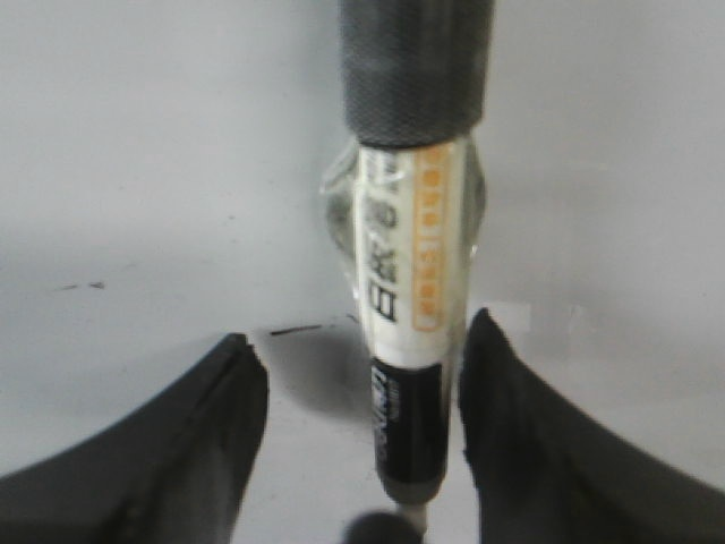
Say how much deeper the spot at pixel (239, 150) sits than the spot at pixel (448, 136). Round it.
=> 1in
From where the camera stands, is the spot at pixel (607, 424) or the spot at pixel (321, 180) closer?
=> the spot at pixel (321, 180)
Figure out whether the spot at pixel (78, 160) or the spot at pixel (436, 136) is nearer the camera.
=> the spot at pixel (436, 136)
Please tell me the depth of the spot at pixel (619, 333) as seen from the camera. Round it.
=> 5in
